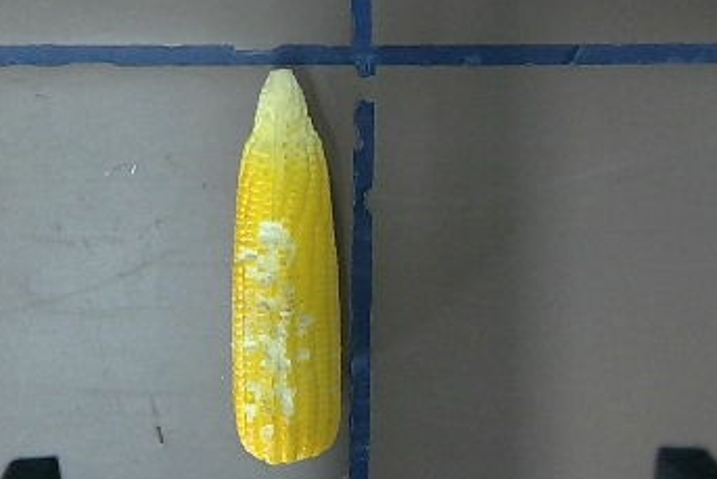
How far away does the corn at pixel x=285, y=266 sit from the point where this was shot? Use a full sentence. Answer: Measured from the camera, the corn at pixel x=285, y=266 is 44.3 cm away.
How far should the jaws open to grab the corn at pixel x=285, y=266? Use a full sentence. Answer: Side to side, the width of the corn at pixel x=285, y=266 is about 4.9 cm.
